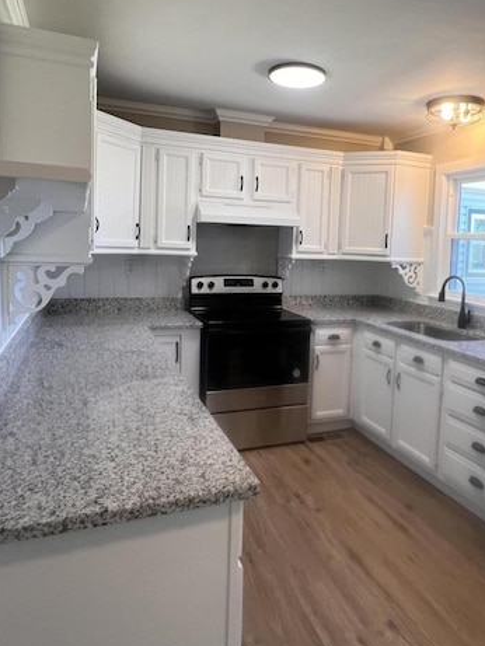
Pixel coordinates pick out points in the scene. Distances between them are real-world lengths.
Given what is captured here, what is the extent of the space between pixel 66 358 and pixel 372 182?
2548 mm

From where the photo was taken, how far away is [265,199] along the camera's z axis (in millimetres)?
3446

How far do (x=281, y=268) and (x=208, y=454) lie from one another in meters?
2.76

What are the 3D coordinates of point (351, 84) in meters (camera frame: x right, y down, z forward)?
(0.65, -1.40, 2.63)

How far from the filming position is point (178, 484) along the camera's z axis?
43.1 inches

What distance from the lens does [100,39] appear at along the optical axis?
228 centimetres

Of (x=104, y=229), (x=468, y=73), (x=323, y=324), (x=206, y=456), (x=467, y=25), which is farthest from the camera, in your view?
(x=323, y=324)

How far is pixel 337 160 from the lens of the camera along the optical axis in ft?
11.7

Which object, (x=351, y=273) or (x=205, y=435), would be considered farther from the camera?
(x=351, y=273)

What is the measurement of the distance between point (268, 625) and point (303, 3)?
242cm

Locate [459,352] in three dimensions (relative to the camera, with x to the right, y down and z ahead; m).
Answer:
(1.23, 0.16, 2.58)

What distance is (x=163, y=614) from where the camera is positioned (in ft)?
3.64

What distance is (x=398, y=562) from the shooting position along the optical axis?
224 cm

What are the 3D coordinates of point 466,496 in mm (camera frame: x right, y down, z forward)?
(1276, 973, 2651)

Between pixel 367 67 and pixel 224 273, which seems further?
pixel 224 273

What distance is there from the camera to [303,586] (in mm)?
2102

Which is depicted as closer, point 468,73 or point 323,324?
point 468,73

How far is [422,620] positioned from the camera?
75.0 inches

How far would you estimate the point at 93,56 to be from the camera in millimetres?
1748

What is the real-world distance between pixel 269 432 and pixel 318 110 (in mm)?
2314

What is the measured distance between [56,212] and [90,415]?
27.6 inches

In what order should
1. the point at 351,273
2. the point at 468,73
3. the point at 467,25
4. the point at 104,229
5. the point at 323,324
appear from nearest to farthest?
the point at 467,25 < the point at 468,73 < the point at 104,229 < the point at 323,324 < the point at 351,273

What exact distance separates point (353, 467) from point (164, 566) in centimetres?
231
